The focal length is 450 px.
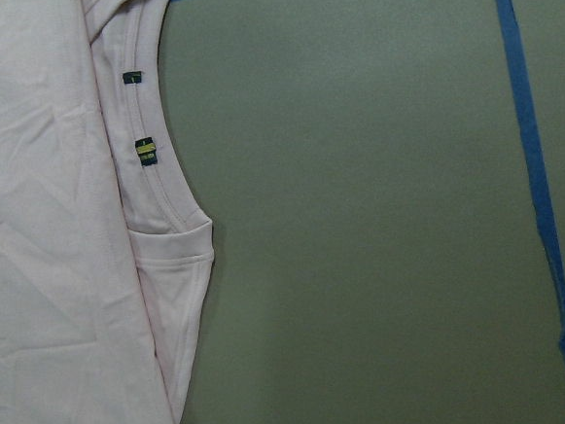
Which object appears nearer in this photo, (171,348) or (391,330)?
(391,330)

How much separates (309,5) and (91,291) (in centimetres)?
23.2

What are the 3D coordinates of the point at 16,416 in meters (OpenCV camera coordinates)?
(-0.183, 0.141, 0.306)

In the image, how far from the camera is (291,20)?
0.283m

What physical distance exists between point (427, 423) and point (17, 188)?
0.306m

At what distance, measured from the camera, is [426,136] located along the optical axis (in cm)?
26.9

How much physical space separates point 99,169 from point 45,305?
100mm

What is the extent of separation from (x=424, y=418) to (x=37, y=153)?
302 millimetres

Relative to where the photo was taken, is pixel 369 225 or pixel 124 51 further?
pixel 124 51

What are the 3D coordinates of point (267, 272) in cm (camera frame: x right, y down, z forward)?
(-0.9, 3.8, 28.3)

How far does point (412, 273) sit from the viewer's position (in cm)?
26.9

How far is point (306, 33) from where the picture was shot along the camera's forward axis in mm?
281

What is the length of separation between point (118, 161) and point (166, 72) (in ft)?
0.220

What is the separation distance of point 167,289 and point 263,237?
0.071 metres

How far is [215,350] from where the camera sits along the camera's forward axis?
287 mm

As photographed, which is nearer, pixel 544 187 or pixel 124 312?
pixel 544 187

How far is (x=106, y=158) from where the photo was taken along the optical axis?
11.64 inches

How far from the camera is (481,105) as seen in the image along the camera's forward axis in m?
0.264

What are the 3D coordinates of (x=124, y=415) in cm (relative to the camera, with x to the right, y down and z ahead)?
(-10.3, 13.3, 29.3)

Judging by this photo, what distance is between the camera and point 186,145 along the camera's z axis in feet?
0.960

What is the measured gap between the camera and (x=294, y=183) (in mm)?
281
